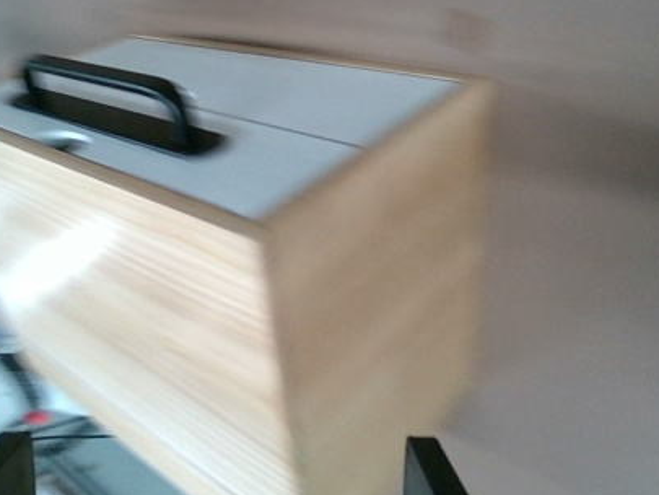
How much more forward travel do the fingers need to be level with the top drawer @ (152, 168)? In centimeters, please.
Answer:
Approx. 16 cm.
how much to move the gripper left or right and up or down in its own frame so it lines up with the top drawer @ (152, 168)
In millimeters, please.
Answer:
It's 46 mm left and 67 mm up.
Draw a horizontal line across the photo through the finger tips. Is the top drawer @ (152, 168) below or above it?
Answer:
The top drawer @ (152, 168) appears above the finger tips in the photo.
